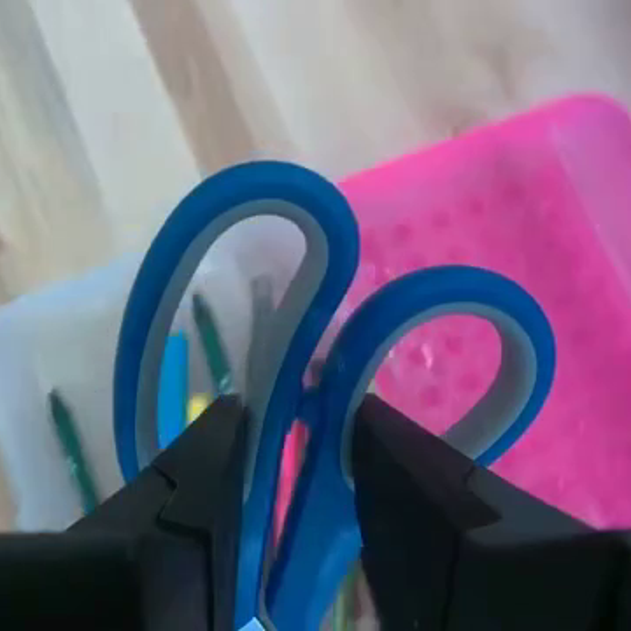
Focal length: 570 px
The Euclidean distance from the gripper fingertips to the blue scissors at pixel (332, 377) is 0.017 m.
